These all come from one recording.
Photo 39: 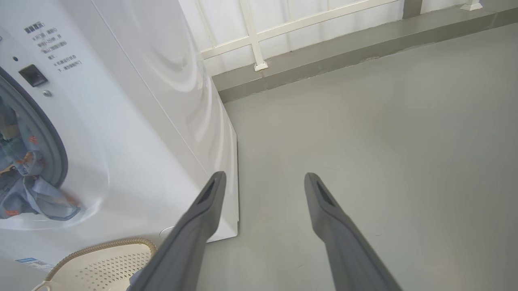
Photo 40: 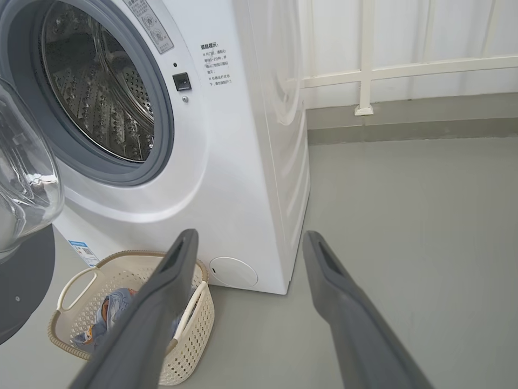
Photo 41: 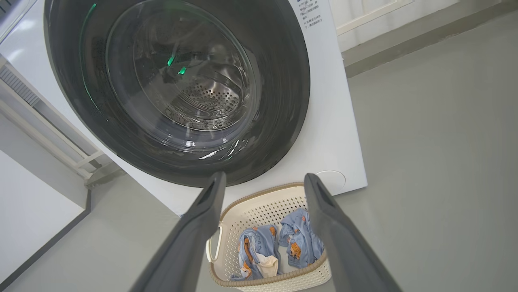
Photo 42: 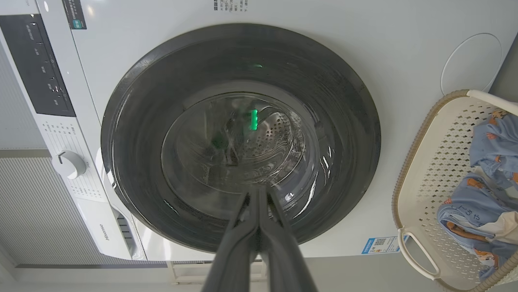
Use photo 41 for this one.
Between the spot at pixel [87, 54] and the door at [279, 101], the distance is 343 millimetres.
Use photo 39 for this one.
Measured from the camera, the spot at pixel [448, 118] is 558 millimetres away.
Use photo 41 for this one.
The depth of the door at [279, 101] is 357 millimetres.
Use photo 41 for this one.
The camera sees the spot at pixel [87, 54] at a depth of 331 millimetres.
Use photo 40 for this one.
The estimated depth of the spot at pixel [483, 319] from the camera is 462 millimetres.
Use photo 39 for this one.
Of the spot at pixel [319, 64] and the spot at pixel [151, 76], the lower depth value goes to the spot at pixel [151, 76].
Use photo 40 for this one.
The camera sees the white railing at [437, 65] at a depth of 918 millimetres.
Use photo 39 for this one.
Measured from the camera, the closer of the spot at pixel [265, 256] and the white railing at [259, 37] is the spot at pixel [265, 256].
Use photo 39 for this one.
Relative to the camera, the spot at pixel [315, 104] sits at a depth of 790 millimetres.
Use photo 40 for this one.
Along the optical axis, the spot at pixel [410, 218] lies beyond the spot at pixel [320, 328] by 187 millimetres.
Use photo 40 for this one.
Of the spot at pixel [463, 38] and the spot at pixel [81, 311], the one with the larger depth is the spot at pixel [463, 38].
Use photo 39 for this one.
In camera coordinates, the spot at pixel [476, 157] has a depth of 451 millimetres.
